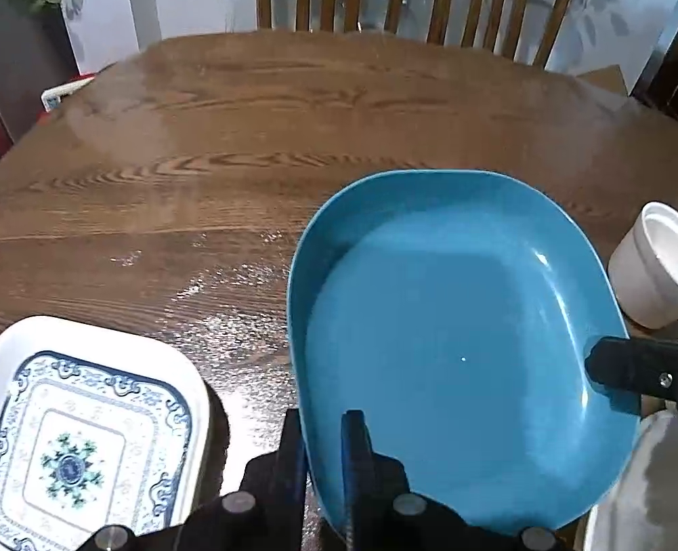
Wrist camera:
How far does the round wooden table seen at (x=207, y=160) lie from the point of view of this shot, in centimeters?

Looks like 30.2 cm.

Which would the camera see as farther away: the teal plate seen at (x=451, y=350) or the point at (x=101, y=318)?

It would be the point at (x=101, y=318).

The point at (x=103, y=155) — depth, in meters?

It's 0.303 m away.

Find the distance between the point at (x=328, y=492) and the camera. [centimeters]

Looks like 11.0 cm.

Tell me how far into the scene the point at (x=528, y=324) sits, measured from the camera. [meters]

0.163 m, roughly.

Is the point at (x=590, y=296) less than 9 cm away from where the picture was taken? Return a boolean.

false

